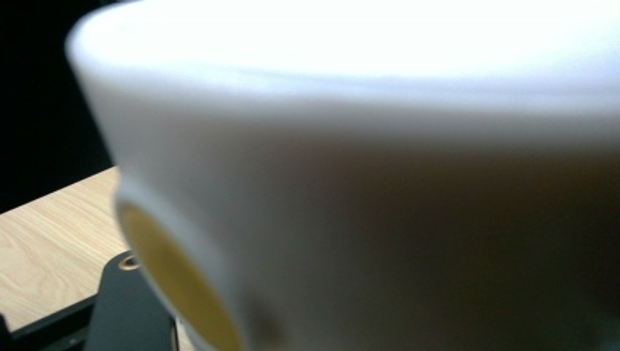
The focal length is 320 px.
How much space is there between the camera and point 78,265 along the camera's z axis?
1.176 feet

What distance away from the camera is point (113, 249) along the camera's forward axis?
0.383 m

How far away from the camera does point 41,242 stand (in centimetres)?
38.6

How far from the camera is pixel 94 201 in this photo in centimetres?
46.5

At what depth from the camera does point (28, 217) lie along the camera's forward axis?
16.64 inches

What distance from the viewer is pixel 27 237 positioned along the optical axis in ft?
1.281

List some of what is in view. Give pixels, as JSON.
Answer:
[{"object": "cup", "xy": [366, 182]}]

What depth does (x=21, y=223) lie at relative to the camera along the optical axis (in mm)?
412
